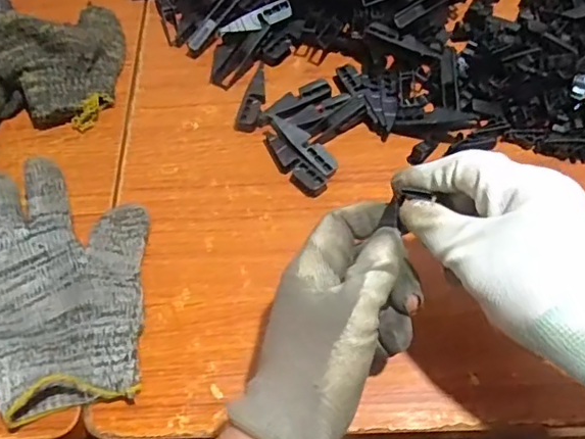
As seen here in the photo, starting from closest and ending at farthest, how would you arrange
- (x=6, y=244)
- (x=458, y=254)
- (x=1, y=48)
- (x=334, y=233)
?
(x=458, y=254) → (x=334, y=233) → (x=6, y=244) → (x=1, y=48)

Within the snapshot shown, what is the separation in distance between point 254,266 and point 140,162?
13.0 cm

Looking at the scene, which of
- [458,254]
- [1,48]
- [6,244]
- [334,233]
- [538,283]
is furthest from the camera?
[1,48]

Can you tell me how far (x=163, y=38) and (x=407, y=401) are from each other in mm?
372

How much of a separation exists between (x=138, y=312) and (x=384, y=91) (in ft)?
0.84

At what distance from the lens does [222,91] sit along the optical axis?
1.573 ft

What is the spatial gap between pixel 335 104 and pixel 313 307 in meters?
0.22

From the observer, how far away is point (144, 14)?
1.751ft

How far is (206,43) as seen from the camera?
1.636 feet

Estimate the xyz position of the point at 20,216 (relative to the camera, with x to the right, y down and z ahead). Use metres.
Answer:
(-0.193, -0.002, 0.405)

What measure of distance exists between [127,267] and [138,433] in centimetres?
10.7

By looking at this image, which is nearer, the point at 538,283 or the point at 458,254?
the point at 538,283

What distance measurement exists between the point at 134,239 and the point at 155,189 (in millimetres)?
51

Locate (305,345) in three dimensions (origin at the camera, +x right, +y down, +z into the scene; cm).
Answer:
(0.7, 6.4, 28.9)

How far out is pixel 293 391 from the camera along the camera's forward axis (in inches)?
11.16

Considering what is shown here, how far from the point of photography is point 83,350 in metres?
0.36

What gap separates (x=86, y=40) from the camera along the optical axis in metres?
0.48

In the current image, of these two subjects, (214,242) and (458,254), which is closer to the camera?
(458,254)

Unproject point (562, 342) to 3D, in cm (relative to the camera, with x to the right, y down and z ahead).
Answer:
(12.1, 5.5, 25.9)

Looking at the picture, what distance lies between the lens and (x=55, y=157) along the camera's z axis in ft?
1.49

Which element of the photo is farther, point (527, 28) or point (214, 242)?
point (527, 28)

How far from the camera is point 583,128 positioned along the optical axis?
43.7cm

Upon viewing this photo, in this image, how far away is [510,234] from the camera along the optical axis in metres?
0.27
